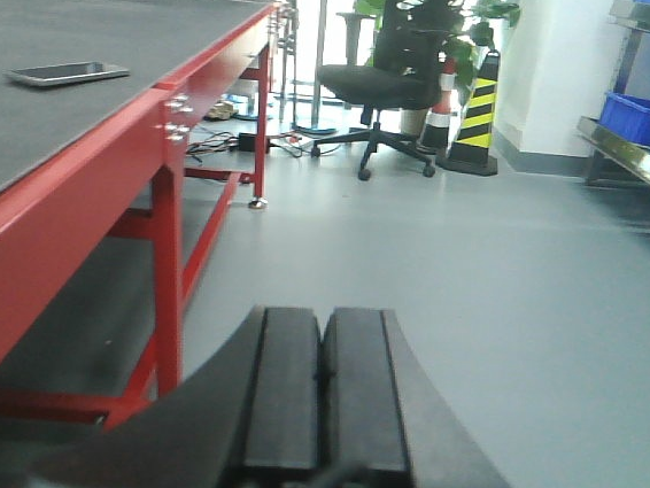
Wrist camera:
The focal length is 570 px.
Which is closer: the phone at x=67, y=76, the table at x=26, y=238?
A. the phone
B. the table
B
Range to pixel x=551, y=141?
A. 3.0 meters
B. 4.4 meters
A
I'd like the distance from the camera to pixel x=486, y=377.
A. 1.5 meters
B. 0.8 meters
A
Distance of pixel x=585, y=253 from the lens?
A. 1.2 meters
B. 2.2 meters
B
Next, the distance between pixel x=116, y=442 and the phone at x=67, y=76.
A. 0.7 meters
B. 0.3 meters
A
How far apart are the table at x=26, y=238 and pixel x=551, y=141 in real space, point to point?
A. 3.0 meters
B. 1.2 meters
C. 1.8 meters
A
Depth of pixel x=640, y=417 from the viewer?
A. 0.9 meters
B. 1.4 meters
B
